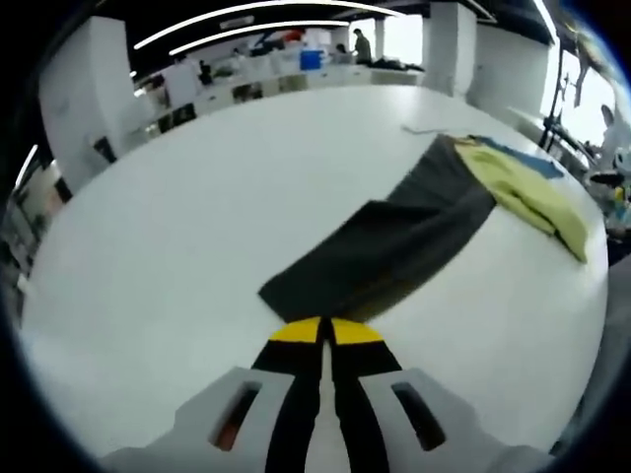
shallower of the spot at [496, 189] and the spot at [280, 244] ... the spot at [280, 244]
shallower of the spot at [196, 198] and the spot at [195, 380] ... the spot at [195, 380]
shallower of the spot at [449, 177] and the spot at [175, 264] ... the spot at [175, 264]
